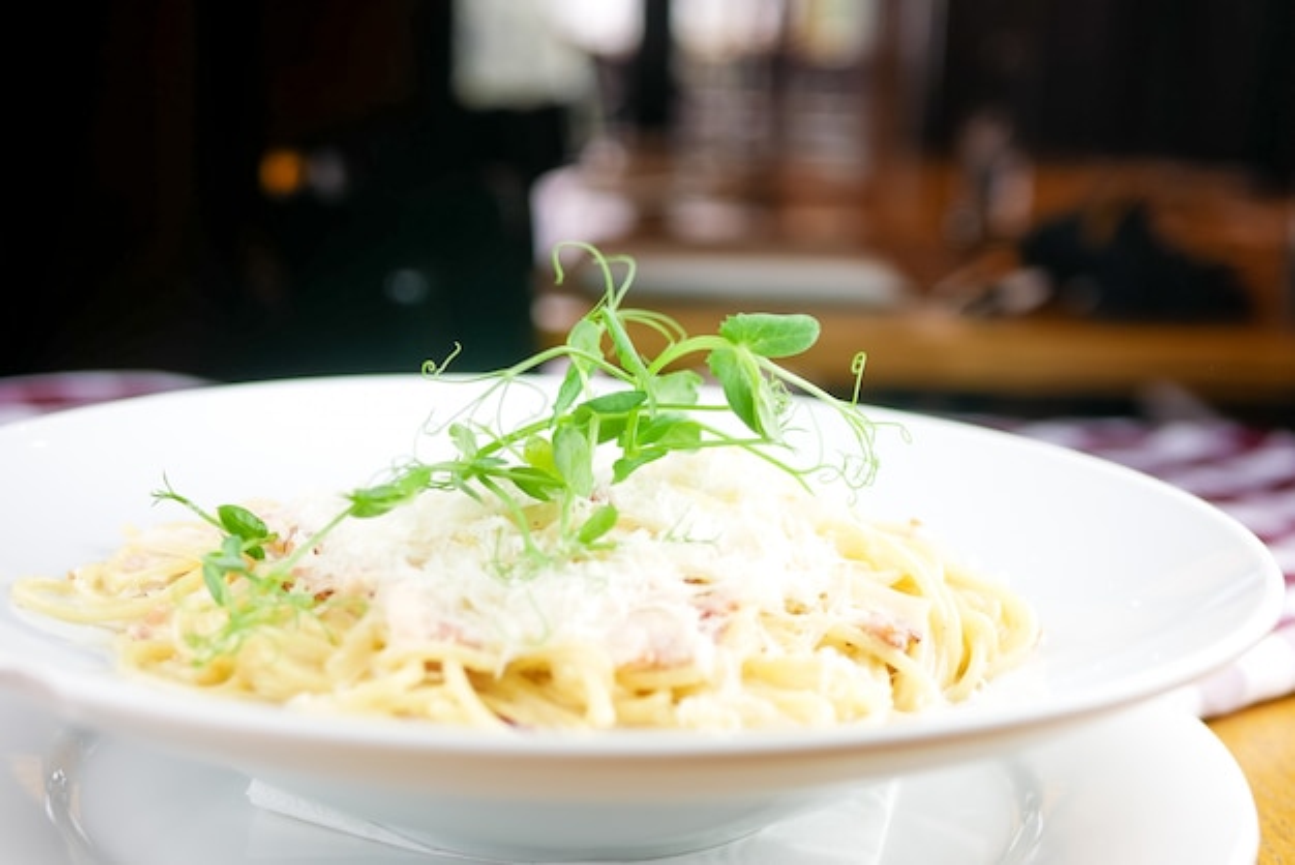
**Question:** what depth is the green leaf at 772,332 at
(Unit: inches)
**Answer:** 18.1in

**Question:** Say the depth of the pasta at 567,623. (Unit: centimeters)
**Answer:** 40.0cm

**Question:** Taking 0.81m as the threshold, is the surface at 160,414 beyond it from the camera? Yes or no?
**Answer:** no

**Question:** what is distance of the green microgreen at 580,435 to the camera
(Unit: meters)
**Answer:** 0.435m

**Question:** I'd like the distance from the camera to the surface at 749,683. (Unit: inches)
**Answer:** 16.5in

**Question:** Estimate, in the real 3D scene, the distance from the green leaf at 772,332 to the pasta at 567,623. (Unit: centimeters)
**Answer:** 8.8cm

